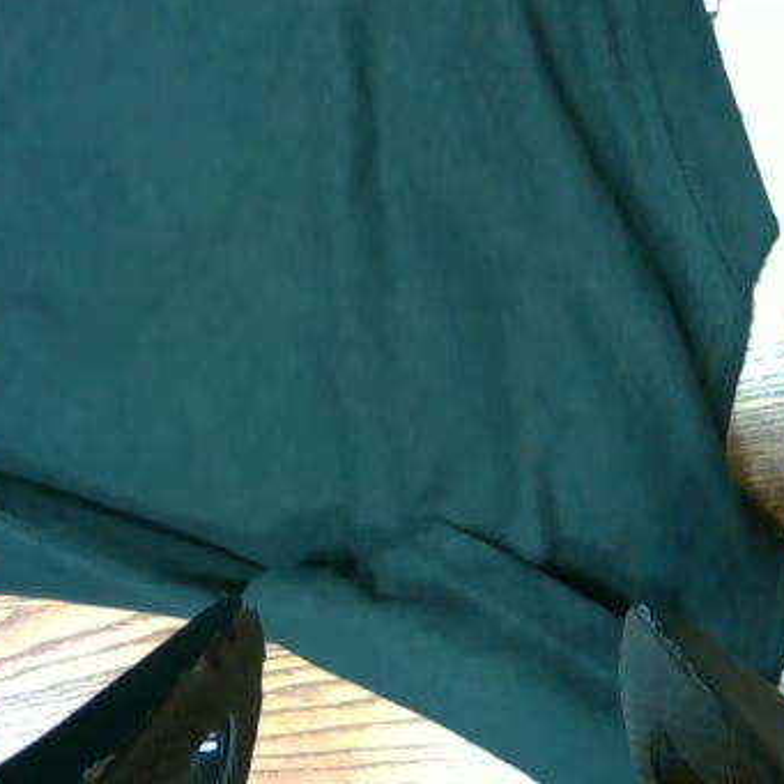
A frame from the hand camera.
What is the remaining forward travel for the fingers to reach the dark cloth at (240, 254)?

Along the tool axis, the dark cloth sits beyond the tool tip by 8.1 inches.

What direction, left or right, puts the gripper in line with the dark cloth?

The side of the gripper that the dark cloth is on is the left.

